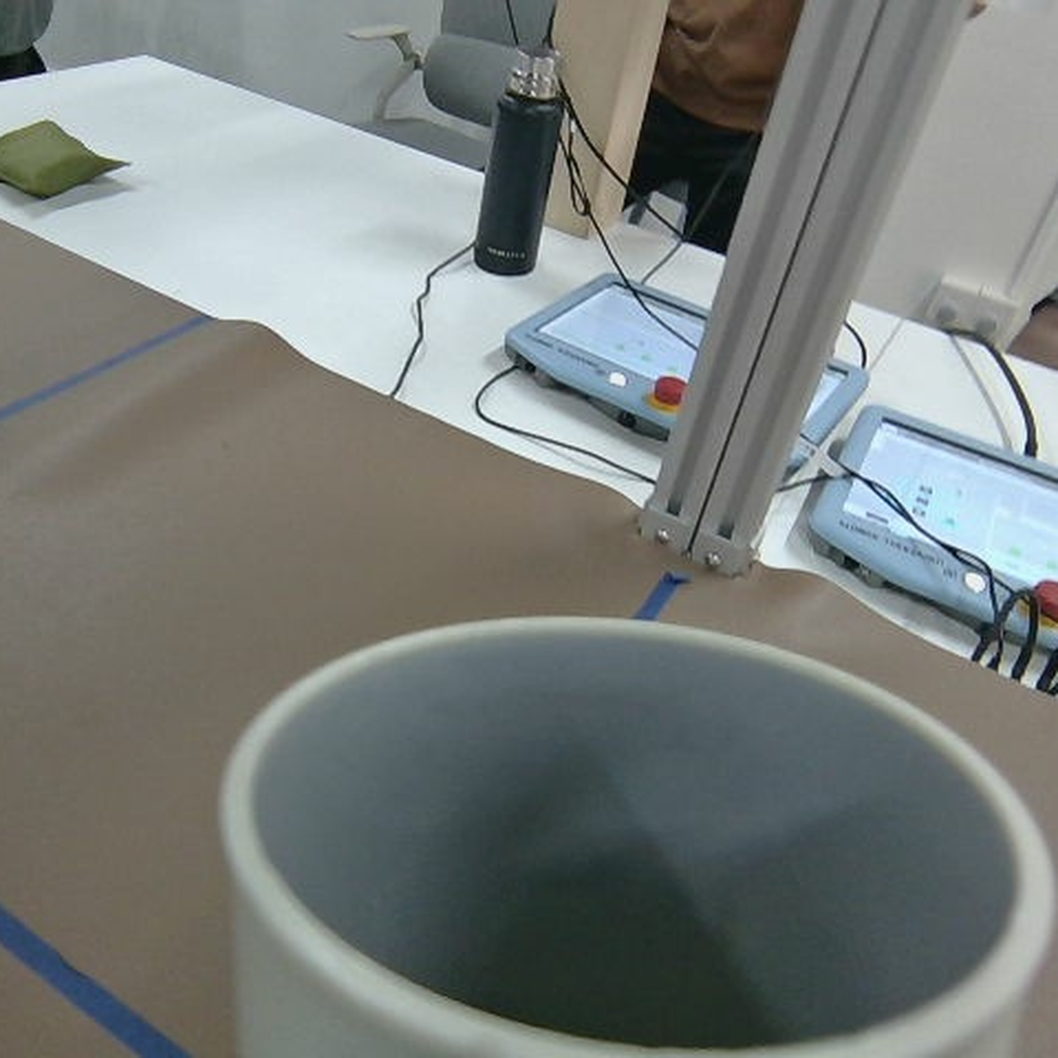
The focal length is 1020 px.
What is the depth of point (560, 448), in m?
0.868
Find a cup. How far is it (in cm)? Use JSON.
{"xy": [530, 836], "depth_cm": 15.2}
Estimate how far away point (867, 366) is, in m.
1.057
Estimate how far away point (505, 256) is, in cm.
111.2
